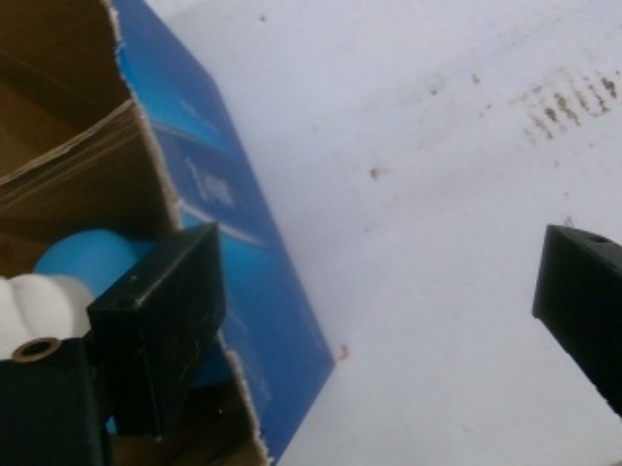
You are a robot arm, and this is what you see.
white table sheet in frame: yes
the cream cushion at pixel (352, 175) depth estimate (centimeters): cream cushion not found
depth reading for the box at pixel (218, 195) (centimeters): 22.0
